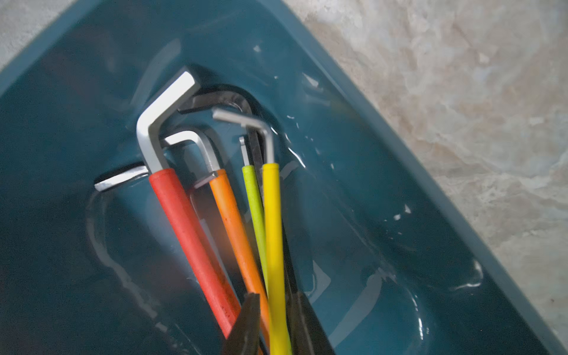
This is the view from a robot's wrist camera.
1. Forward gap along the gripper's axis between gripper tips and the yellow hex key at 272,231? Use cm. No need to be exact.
2
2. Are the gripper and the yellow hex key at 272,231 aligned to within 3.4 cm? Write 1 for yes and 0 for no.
1
